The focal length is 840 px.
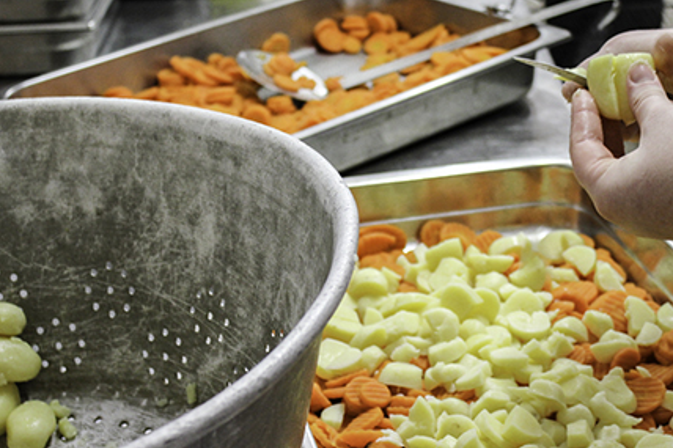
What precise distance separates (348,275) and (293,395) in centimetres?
10

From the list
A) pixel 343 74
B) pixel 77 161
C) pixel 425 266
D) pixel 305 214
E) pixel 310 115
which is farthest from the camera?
pixel 343 74

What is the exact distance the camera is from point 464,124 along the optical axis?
1587mm

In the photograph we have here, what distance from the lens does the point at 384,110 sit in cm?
140

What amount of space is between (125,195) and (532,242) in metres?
0.72

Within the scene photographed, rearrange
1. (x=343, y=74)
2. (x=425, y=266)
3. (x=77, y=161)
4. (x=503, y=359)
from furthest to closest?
(x=343, y=74) > (x=425, y=266) > (x=503, y=359) > (x=77, y=161)

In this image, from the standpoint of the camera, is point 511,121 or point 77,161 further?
point 511,121

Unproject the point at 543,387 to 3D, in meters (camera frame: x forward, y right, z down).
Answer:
(1.01, 0.25, 0.20)

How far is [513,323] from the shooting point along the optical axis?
3.75ft

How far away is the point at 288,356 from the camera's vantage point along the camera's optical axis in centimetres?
51

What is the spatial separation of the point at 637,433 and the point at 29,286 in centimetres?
72

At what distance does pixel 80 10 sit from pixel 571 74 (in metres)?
1.14

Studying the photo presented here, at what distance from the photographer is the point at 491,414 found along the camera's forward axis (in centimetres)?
98

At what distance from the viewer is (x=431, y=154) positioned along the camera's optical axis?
1506 mm

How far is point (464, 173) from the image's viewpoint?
53.8 inches

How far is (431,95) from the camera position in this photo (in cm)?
145

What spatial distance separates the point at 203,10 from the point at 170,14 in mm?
86

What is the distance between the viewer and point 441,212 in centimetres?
140

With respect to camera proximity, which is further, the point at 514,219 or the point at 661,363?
the point at 514,219

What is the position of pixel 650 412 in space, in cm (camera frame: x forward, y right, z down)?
(103, 39, 23)

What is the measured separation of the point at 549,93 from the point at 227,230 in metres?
1.05

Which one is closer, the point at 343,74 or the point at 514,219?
the point at 514,219

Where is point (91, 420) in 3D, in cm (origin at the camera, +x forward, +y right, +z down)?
(98, -28, 23)
